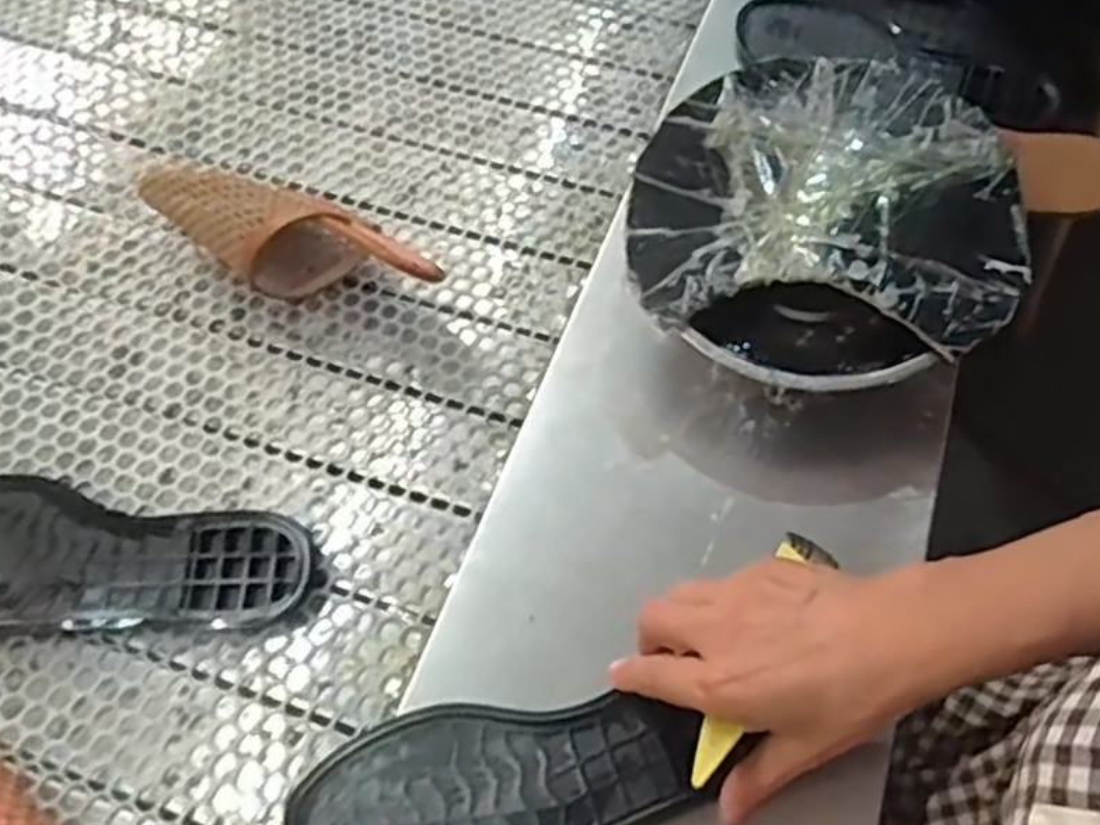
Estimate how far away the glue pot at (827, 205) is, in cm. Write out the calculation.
Opposite edges: (624, 229), (1027, 229)
Actual span: about 25.4 cm
Apparent span = 1027 - 624 = 403 px
Focal length: about 900 px
Distance = focal length * actual span / apparent span = 900 * 25.4 / 403 = 56.7 cm
